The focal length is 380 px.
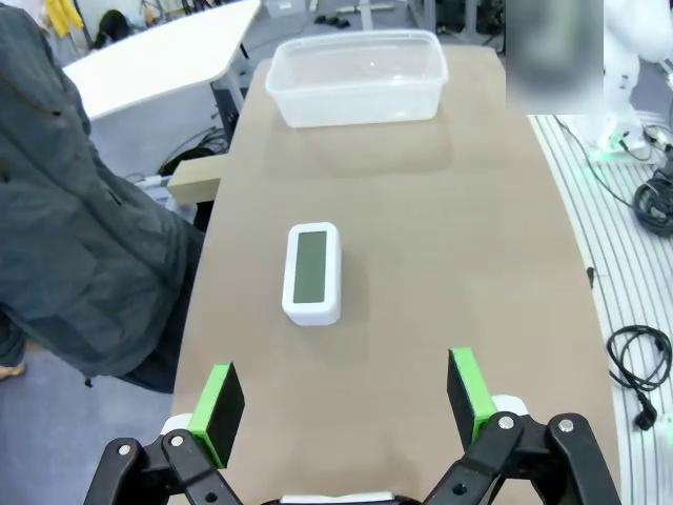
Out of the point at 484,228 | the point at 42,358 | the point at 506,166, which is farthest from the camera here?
the point at 42,358

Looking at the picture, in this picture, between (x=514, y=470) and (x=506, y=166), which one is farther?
(x=506, y=166)

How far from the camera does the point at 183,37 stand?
1107 millimetres

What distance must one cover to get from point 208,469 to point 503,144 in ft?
2.276

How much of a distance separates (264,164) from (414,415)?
0.495m

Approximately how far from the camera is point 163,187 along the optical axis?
180.8 centimetres

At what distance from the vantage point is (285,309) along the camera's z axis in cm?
47.4

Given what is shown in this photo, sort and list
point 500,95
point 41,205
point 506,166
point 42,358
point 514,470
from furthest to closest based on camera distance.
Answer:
point 42,358
point 500,95
point 506,166
point 41,205
point 514,470

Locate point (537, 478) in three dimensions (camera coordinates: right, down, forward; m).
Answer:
(0.058, 0.064, 0.088)

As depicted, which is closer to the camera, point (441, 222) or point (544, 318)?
point (544, 318)

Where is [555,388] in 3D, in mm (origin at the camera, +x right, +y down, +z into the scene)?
(276, 166, 414)

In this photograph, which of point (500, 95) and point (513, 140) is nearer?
point (513, 140)

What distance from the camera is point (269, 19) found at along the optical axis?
10.185ft

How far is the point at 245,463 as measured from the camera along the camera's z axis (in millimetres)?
422

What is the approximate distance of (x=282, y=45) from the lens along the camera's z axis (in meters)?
0.710

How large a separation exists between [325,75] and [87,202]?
555 mm

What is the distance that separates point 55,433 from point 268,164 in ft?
5.973

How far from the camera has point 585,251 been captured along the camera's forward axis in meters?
0.645

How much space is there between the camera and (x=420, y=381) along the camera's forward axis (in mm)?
450

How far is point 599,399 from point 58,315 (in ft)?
2.556

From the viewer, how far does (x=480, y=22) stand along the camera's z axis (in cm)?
242.6

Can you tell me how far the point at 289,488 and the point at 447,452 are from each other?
194 millimetres

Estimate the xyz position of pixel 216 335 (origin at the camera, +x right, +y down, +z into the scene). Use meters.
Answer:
(-0.176, 0.109, 0.518)
